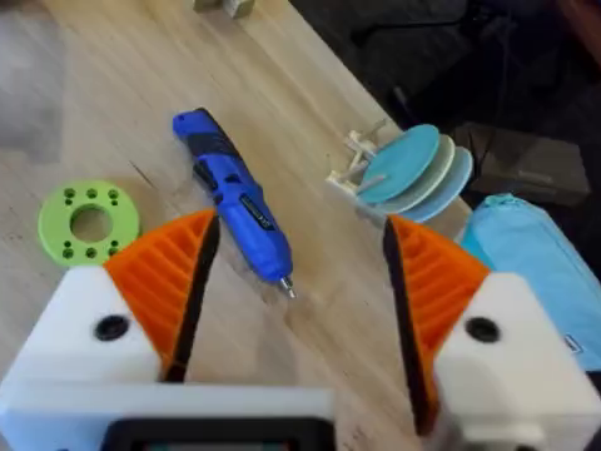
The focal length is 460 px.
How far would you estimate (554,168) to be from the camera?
215.9 centimetres

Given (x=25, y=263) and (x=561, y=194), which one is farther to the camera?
(x=561, y=194)

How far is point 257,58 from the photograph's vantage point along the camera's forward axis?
58.9 cm

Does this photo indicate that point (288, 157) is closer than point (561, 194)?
Yes

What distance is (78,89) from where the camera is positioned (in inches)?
18.95

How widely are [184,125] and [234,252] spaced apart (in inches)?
5.79

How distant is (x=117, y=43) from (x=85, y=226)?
8.68 inches

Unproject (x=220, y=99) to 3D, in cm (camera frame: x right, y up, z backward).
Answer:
(-9.6, 15.2, -55.0)

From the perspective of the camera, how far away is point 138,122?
498 mm

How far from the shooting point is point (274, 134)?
56.7 centimetres

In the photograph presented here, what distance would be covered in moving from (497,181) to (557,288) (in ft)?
5.32

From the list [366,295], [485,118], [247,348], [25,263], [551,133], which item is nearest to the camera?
[25,263]

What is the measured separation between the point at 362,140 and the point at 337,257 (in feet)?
0.53

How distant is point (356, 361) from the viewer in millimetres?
530

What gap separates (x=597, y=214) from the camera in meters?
2.33

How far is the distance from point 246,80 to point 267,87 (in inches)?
1.12

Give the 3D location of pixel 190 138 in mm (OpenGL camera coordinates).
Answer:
(-118, 94, -488)

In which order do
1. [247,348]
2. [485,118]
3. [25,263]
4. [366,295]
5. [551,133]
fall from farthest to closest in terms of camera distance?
[551,133] → [485,118] → [366,295] → [247,348] → [25,263]

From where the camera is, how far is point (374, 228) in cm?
59.0

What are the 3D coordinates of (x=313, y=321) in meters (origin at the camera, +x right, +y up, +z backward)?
(0.015, -0.108, -0.521)

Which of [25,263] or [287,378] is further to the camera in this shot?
[287,378]

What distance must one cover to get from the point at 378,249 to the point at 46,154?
0.39m

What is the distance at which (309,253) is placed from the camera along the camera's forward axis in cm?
54.2
